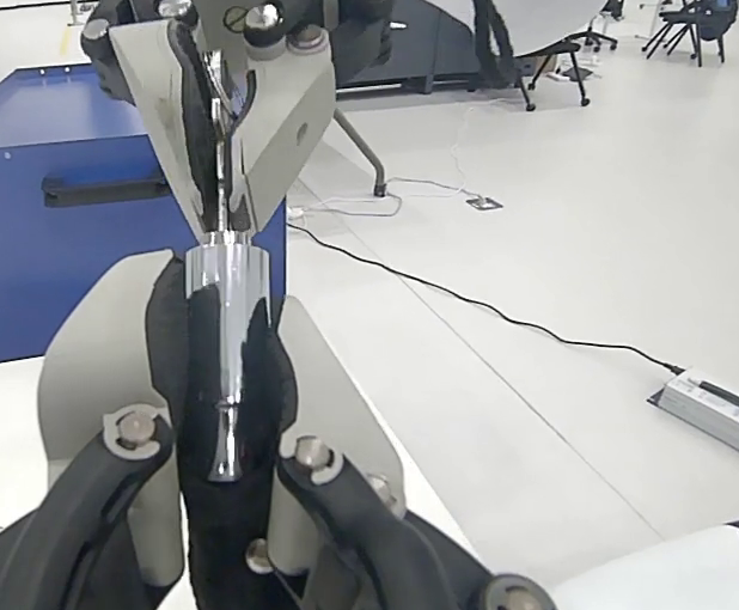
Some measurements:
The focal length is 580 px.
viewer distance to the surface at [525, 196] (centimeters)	283
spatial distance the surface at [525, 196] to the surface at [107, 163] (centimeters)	248
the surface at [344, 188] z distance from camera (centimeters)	281
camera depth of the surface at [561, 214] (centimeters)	268
